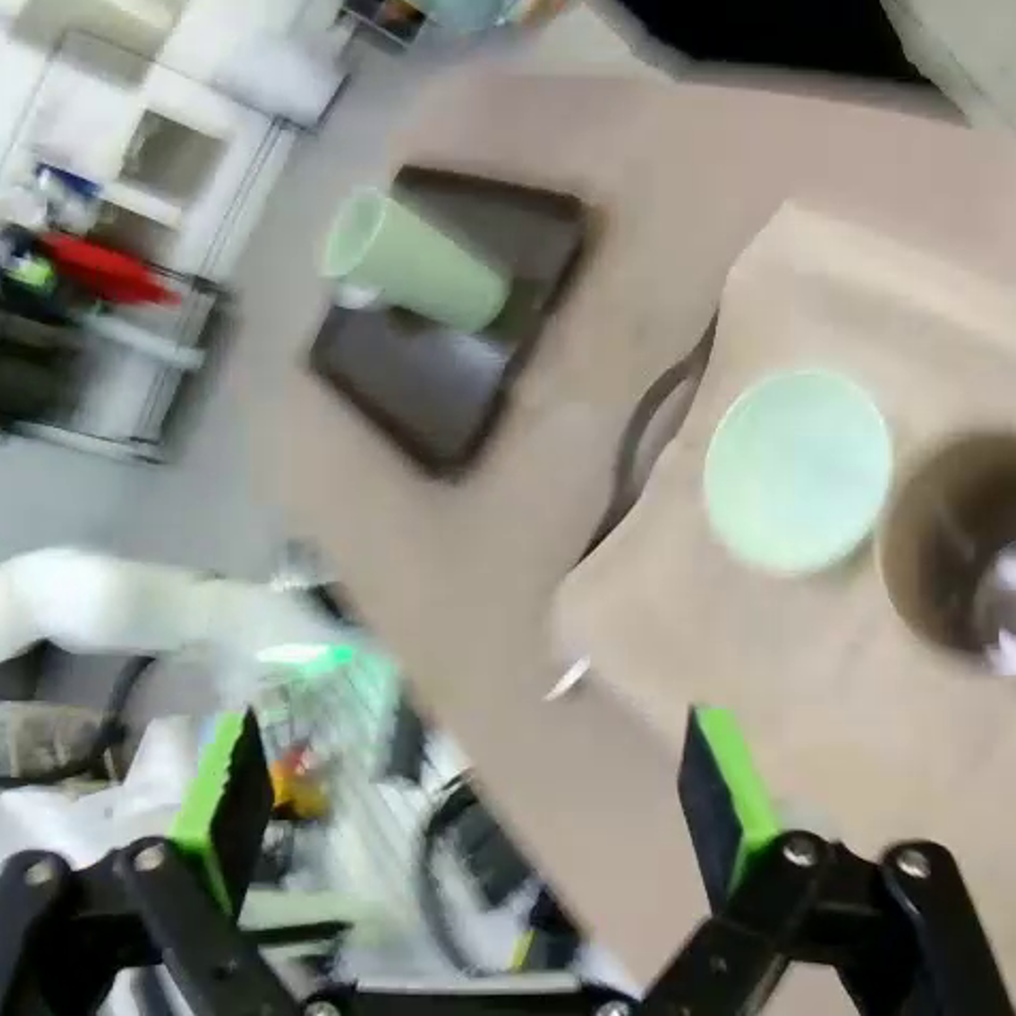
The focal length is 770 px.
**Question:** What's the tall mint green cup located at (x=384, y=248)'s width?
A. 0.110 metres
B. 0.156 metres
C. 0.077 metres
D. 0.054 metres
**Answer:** C. 0.077 metres

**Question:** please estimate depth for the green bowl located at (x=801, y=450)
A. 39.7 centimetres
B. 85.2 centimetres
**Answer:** A. 39.7 centimetres

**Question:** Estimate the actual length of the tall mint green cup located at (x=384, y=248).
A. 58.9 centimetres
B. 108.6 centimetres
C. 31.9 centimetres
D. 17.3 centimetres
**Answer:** D. 17.3 centimetres

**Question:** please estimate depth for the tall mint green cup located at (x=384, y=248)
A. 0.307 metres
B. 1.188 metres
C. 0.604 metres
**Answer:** C. 0.604 metres

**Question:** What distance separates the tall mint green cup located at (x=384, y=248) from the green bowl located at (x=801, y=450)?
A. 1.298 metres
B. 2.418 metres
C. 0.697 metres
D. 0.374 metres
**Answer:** D. 0.374 metres

